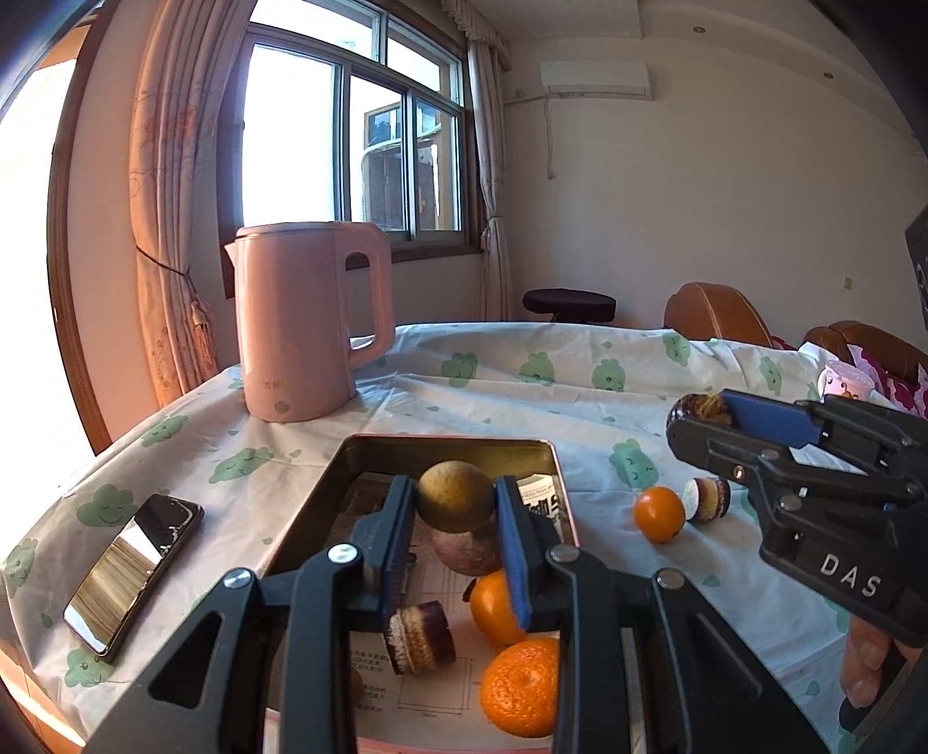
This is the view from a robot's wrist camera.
Prompt: Suppose the robot spins its wrist half a turn around the camera's viewing axis. Would the pink kettle then appear left or right of the brownish fruit near (471,553)?
Response: Right.

Prompt: Does the right side of the frame lie nearer to the pink kettle than the left side does?
Response: No.

Prompt: Claim one: the pink kettle is bigger than the yellow-brown round fruit near (456,501). Claim two: the yellow-brown round fruit near (456,501) is bigger than the pink kettle. Which claim is false, claim two or claim one?
Response: Claim two.

Prompt: Would the pink kettle fit inside a box that only just holds the yellow-brown round fruit near (456,501)?
Response: No.

Prompt: With equal real widths, which would appear narrower in the image: the pink kettle or the yellow-brown round fruit near (456,501)?
Response: The pink kettle.

